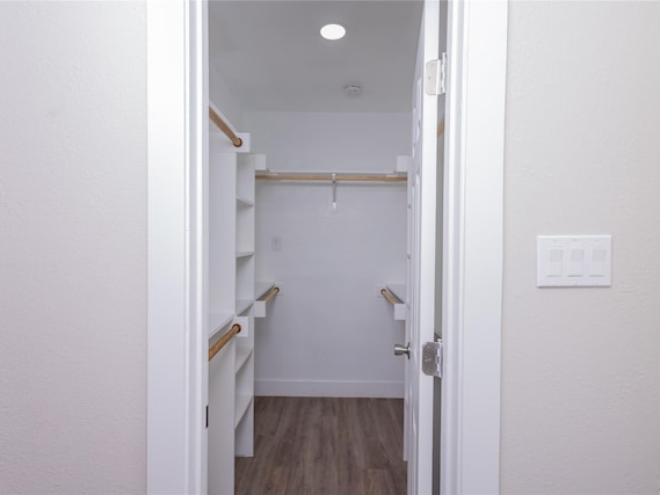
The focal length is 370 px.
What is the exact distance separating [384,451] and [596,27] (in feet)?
7.46

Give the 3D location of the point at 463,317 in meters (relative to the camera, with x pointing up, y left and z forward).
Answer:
(-0.15, -0.28, 0.78)

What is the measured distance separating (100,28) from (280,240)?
2.31 m

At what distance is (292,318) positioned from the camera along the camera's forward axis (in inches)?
121

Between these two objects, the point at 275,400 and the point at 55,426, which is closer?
the point at 55,426

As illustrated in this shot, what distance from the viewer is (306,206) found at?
3.03 m

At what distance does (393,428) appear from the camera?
2.54 metres

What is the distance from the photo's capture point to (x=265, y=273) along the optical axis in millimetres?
3060

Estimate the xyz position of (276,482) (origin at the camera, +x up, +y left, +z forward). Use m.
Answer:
(-1.25, 0.28, 1.94)

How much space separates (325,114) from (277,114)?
389mm

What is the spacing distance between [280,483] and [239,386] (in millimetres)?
566

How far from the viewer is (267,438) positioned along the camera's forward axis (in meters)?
2.39

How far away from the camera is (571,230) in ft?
2.55

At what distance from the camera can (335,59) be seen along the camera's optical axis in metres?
2.12

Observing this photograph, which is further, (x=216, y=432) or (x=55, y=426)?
(x=216, y=432)

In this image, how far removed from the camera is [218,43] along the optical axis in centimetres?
197

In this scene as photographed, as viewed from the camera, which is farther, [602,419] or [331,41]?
[331,41]

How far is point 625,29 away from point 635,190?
338 millimetres

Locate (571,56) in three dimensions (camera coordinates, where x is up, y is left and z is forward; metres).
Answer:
(0.40, -0.51, 0.77)

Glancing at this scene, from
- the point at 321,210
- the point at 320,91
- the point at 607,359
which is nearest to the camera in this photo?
the point at 607,359

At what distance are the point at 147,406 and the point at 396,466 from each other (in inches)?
69.9

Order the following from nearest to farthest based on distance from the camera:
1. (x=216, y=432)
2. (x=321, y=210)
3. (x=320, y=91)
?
(x=216, y=432), (x=320, y=91), (x=321, y=210)

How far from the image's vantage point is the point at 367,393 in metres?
3.05
